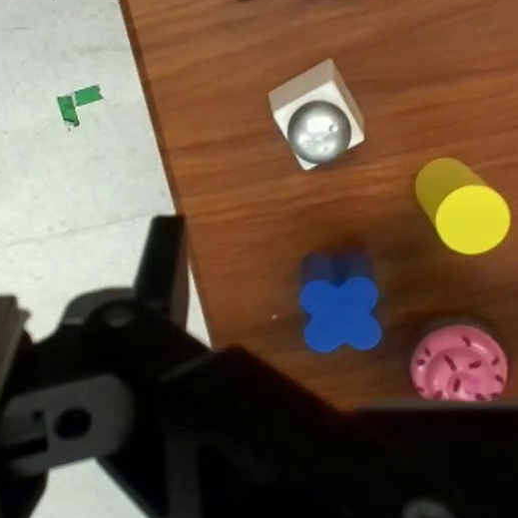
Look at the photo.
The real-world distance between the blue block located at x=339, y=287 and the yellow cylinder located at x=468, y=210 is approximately 74 mm.
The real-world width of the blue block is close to 36 mm.
